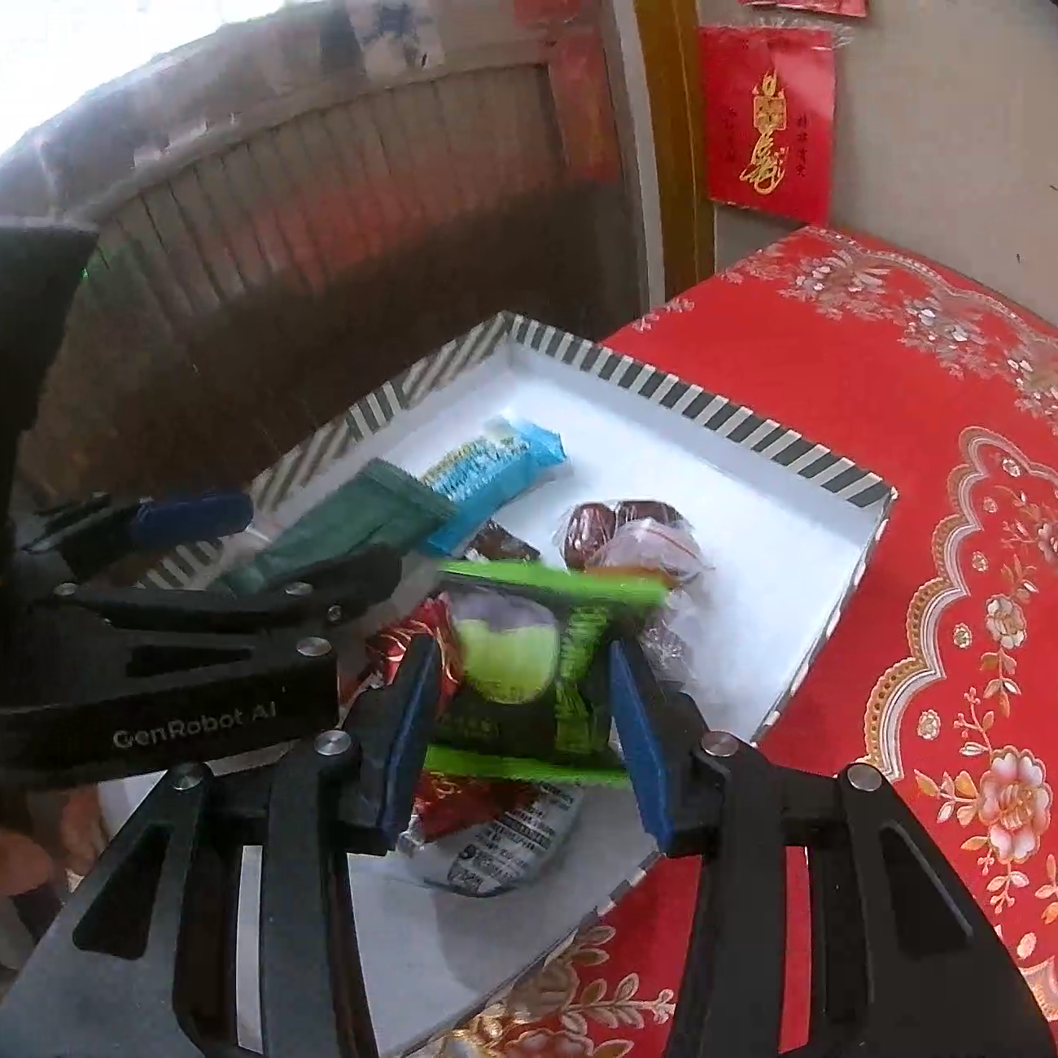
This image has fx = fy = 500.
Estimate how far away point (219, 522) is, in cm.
18.0
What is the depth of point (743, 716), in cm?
14.8
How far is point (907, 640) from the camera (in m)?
0.151
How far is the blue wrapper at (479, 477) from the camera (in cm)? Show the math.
Real span ≈ 3.4 cm
Edges: (455, 449), (503, 506)
Span in the image = sqrt((503 - 455)^2 + (506 - 449)^2) = 75 px
Distance = focal length * real span / span in the image = 500 * 3.4 / 75 = 22.7 cm
